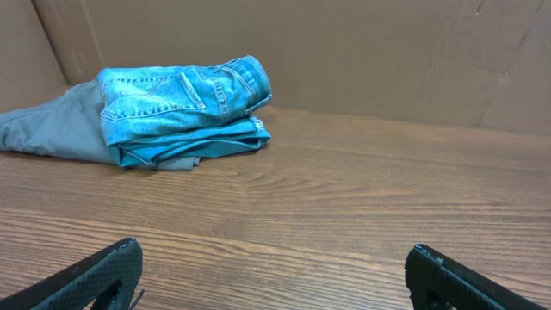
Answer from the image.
**Question:** How far is it, along the gripper's heading, from the fingertips to the waistband? Answer in a sentence.
**Answer:** Along the tool axis, the waistband sits beyond the tool tip by 14.8 inches.

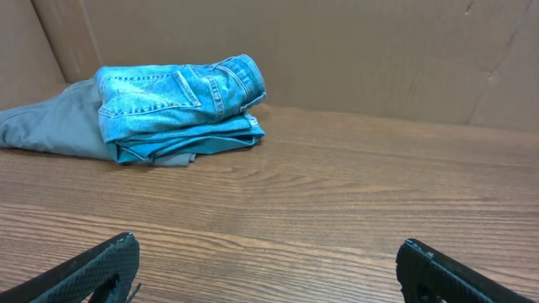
**Question:** How far is it, along the gripper's heading, from the fingertips to the back pocket? Answer in a sentence.
**Answer:** Along the tool axis, the back pocket sits beyond the tool tip by 13.0 inches.

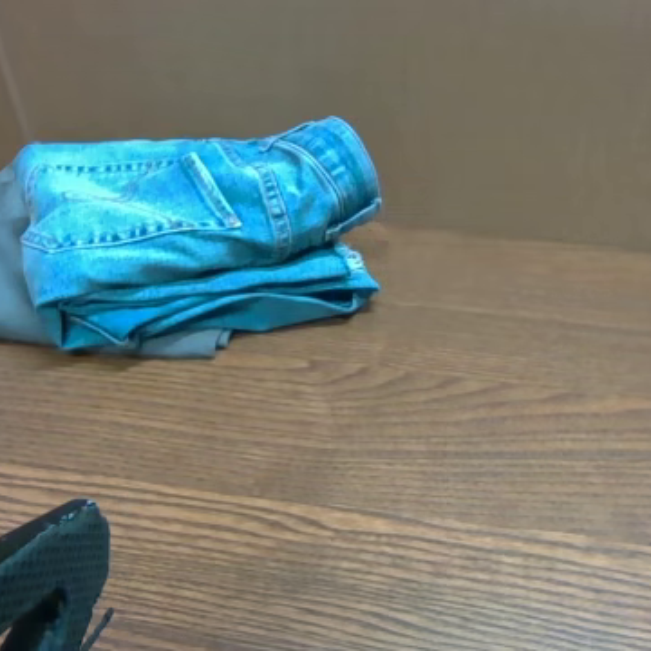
**Question:** How far is it, along the gripper's heading, from the fingertips to the jeans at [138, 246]? Answer in a sentence.
**Answer:** Along the tool axis, the jeans sit beyond the tool tip by 11.3 inches.

